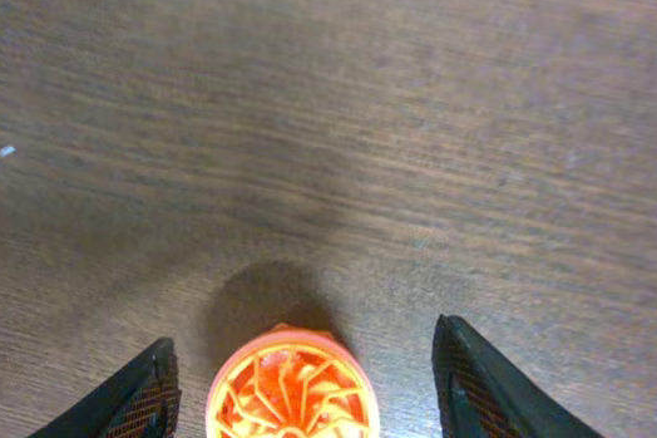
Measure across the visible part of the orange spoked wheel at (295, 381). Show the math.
True size ≈ 4.6 cm
Edges: (215, 381), (367, 381)
Size in the image = 367 − 215 = 152 px
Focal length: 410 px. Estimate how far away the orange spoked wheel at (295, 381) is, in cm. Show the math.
Depth = focal length × true size / size in the image = 410 × 4.6 / 152 = 12.4 cm
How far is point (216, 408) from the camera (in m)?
0.12
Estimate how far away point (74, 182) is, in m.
0.15
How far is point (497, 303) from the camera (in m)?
0.14
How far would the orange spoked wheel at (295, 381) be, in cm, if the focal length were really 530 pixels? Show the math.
Depth = focal length × true size / size in the image = 530 × 4.6 / 152 = 16.0 cm
